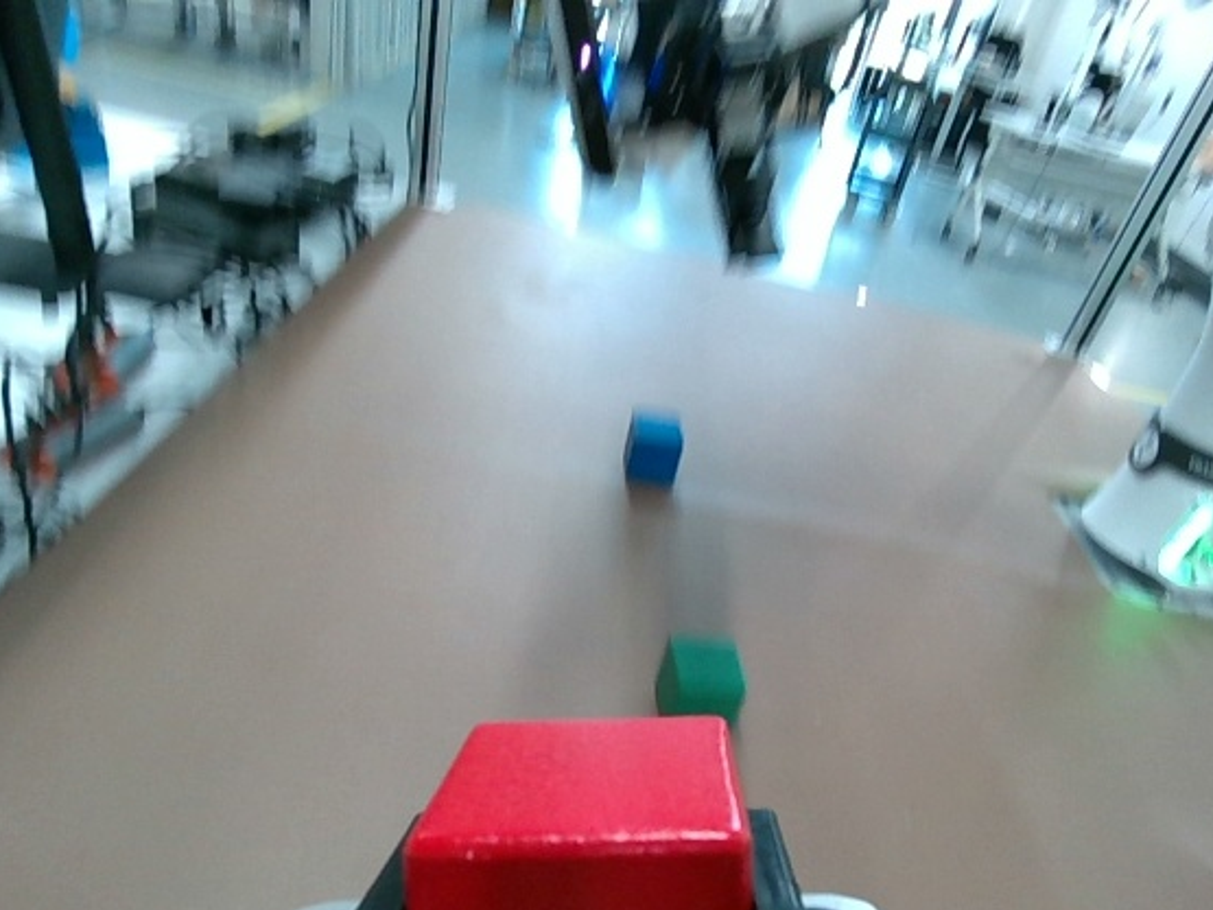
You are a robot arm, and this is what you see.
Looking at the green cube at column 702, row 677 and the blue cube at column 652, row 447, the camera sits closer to the green cube.
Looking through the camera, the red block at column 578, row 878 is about five inches away.
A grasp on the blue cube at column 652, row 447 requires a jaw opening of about two inches.
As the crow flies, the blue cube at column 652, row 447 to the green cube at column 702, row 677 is twelve inches.
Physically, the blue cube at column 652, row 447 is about three inches in length.
